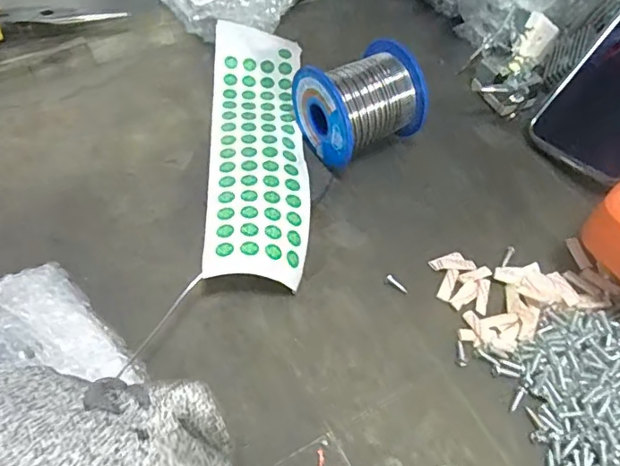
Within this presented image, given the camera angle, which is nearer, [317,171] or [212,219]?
[212,219]

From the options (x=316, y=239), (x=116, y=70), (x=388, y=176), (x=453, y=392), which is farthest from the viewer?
(x=116, y=70)

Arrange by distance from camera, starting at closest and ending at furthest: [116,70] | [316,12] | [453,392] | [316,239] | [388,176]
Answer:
[453,392] < [316,239] < [388,176] < [116,70] < [316,12]

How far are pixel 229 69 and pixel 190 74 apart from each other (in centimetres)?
3.4

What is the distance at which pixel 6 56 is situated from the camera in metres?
0.393

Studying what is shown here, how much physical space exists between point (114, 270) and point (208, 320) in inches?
2.45

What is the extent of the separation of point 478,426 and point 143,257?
19.8cm

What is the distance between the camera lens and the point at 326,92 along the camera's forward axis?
306mm

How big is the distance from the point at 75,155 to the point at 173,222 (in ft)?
0.287

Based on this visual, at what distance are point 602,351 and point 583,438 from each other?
0.160ft

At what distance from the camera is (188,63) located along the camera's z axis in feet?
1.312

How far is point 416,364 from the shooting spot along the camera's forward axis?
27.5cm

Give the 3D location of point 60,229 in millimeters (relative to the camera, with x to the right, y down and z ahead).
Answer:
(-145, -2, 310)

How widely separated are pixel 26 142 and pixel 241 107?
143mm

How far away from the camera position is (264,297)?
11.57 inches

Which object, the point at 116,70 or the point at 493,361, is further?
the point at 116,70

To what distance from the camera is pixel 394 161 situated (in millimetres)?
358

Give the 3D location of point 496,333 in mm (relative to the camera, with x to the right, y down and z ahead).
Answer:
(99, 54, 283)

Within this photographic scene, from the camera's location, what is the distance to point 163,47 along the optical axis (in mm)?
411

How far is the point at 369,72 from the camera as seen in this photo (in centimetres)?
33.2

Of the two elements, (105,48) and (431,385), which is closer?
(431,385)

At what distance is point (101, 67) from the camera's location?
15.49 inches

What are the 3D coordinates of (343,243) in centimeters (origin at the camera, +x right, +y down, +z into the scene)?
(2.0, 0.6, 31.6)
